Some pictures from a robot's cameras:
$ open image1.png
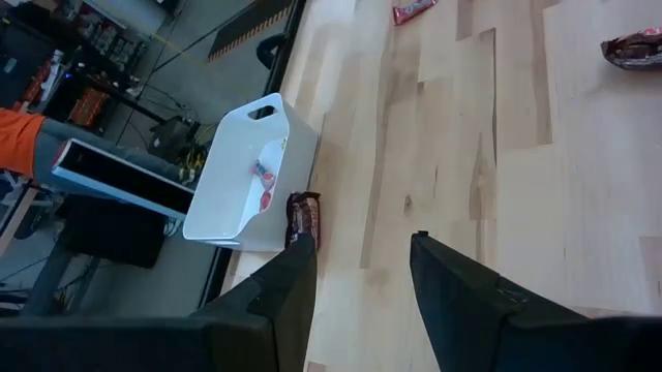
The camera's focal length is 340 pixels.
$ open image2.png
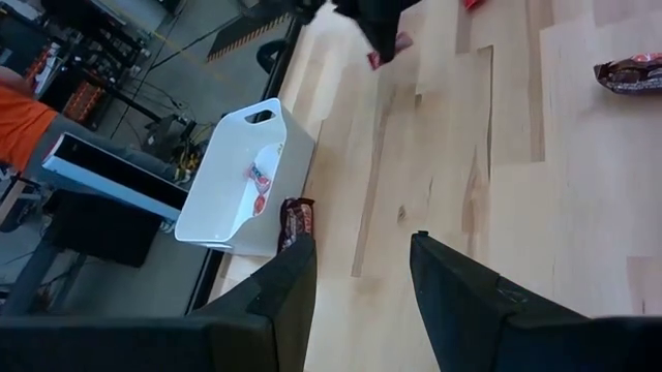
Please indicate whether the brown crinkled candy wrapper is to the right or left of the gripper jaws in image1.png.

right

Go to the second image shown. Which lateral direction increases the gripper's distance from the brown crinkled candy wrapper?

left

